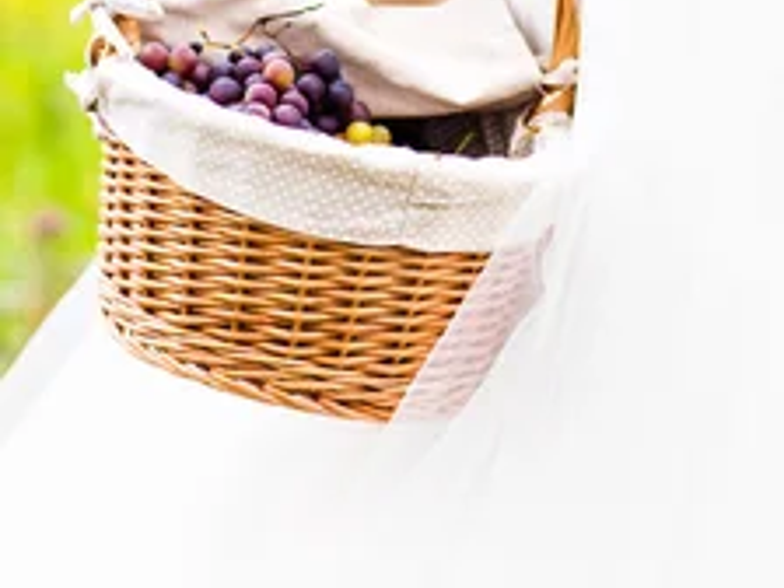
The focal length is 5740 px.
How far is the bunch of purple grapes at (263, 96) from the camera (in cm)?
448.9
